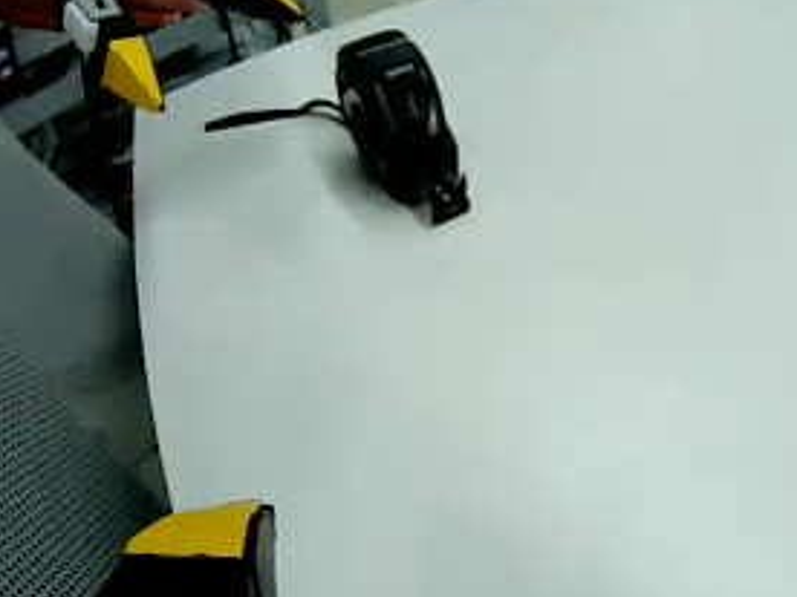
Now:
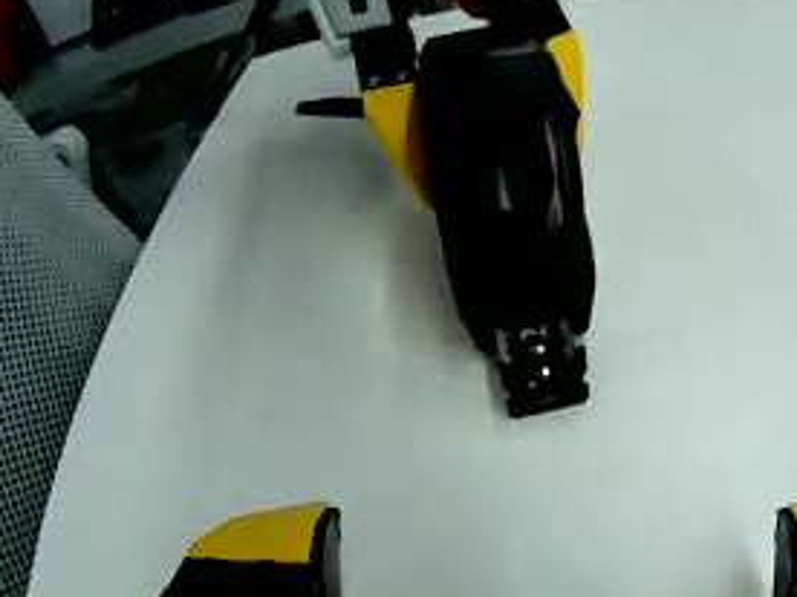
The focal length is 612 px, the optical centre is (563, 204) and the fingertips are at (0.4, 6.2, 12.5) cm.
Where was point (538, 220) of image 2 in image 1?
[426, 128]
